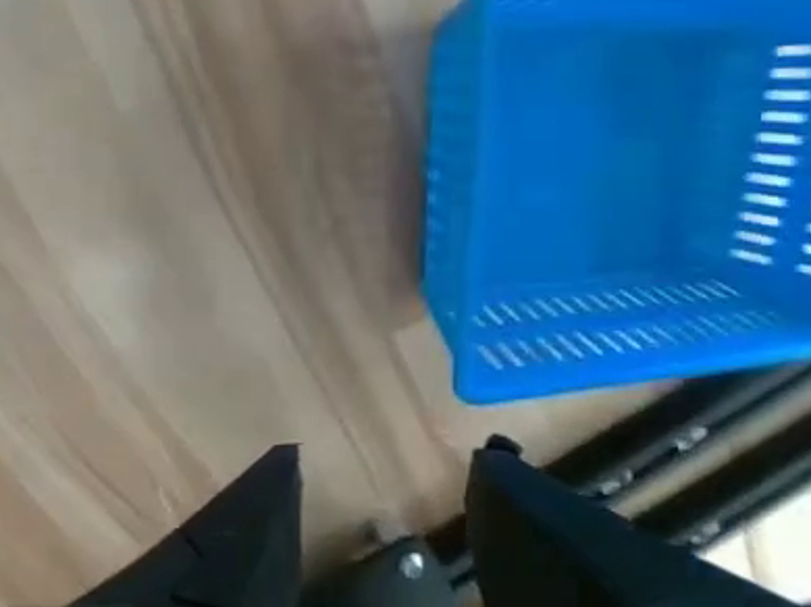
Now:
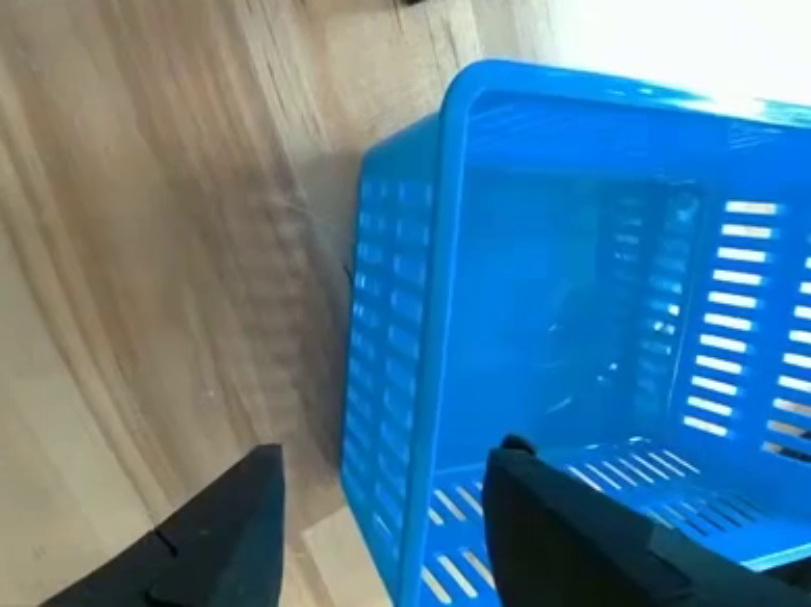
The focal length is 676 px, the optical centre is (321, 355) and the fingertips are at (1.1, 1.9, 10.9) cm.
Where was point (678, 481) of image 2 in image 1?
[720, 302]
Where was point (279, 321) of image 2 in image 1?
[372, 164]
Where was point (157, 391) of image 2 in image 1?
[282, 220]
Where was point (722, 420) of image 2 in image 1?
[764, 250]
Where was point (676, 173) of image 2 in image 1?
[725, 22]
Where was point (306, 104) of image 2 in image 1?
out of view
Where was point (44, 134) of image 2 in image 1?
[195, 15]
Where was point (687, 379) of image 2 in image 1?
[734, 214]
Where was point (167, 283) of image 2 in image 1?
[285, 134]
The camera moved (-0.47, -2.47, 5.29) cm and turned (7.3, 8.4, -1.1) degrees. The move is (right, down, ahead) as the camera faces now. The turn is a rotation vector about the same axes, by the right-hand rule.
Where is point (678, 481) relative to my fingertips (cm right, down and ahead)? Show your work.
Match in image 1: (720, 302)
Lens distortion: small
With the camera's turn undone = (720, 302) rotated by (-7.3, -8.4, 1.1) degrees = (596, 395)
Disparity in y = 395 - 481 = -86 px
Pixels from centre = 395 - 355 = 40 px
Depth = (focal length * move down - pixels from centre * move ahead) / disparity = (676 * (-2.47) - 40 * 5.29) / (-86) = (-1669.72 - 211.6) / (-86) = -1881.32 / (-86) = 21.9 cm
Right of the camera = (x - centre x) * depth / focal length = (678 - 321) * 21.9 / 676 = 11.6 cm
Down from the camera = (y - centre y) * depth / focal length = (481 - 355) * 21.9 / 676 = 4.1 cm
Offset = (right, down, depth) - fingertips = (11.6, 4.1, 21.9) - (1.1, 1.9, 10.9) = (10.5, 2.2, 11.0) cm
Between the fingers? no
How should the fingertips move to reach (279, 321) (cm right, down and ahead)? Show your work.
Match in image 1: (372, 164)
Lens distortion: small
With the camera's turn undone = (372, 164) rotated by (-7.3, -8.4, 1.1) degrees = (275, 255)
Disparity in y = 255 - 321 = -66 px
Pixels from centre = 255 - 355 = -100 px
Depth = (focal length * move down - pixels from centre * move ahead) / disparity = (676 * (-2.47) - (-100) * 5.29) / (-66) = (-1669.72 - (-529)) / (-66) = -1140.72 / (-66) = 17.3 cm
Right of the camera = (x - centre x) * depth / focal length = (279 - 321) * 17.3 / 676 = -1.1 cm
Down from the camera = (y - centre y) * depth / focal length = (321 - 355) * 17.3 / 676 = -0.9 cm
Offset = (right, down, depth) - fingertips = (-1.1, -0.9, 17.3) - (1.1, 1.9, 10.9) = (-2.2, -2.8, 6.4) cm
Between the fingers? no
